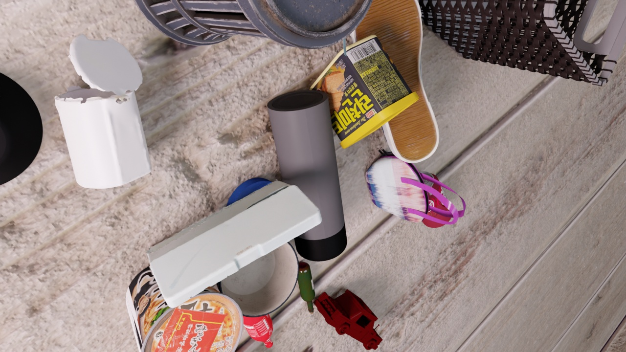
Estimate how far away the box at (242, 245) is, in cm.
54.4
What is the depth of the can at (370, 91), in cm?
61.0
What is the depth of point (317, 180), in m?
0.611
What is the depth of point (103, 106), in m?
0.414
